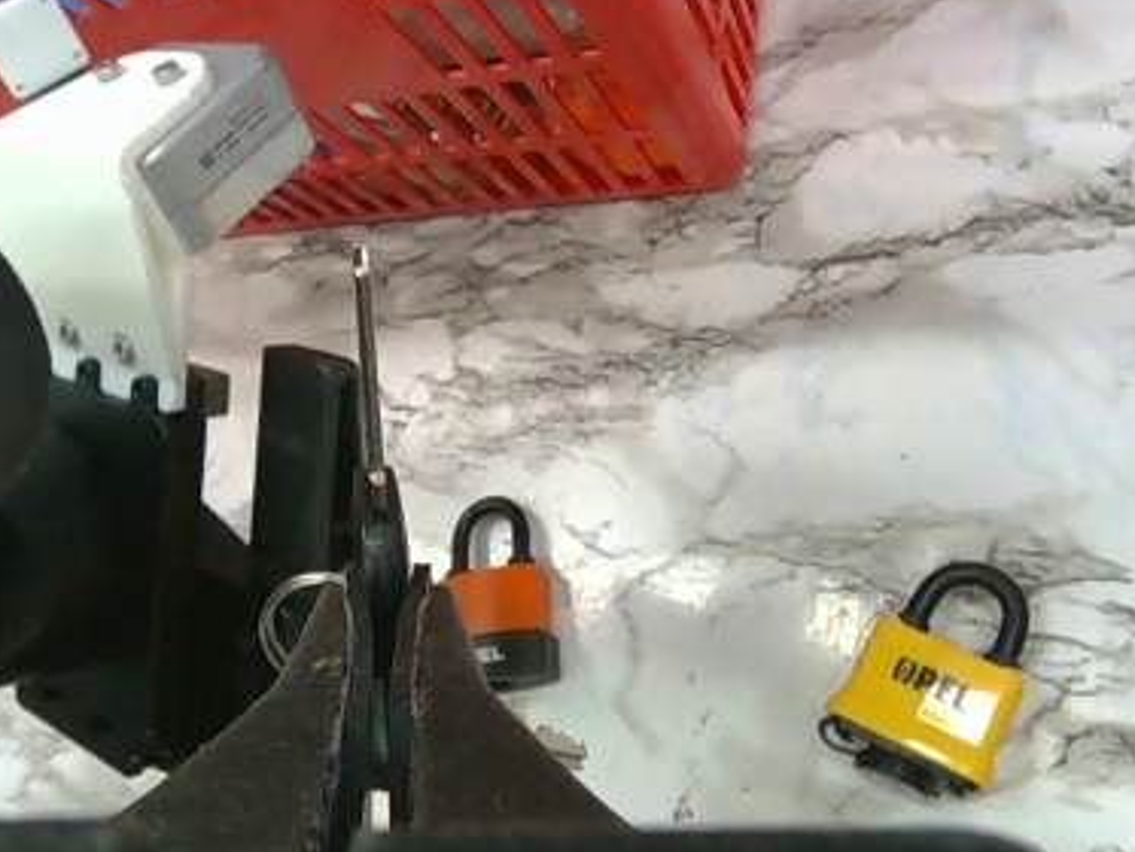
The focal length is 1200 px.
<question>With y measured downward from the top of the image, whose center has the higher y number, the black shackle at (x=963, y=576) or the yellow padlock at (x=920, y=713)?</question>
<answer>The yellow padlock</answer>
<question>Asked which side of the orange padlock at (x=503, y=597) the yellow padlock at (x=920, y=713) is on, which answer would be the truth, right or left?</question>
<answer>Right</answer>
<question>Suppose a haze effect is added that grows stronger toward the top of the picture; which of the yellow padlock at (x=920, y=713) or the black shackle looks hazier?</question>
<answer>The black shackle</answer>
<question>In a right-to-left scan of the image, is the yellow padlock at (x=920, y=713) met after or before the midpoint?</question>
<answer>Before</answer>
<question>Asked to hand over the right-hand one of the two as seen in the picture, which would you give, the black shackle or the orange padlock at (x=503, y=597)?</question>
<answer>The black shackle</answer>
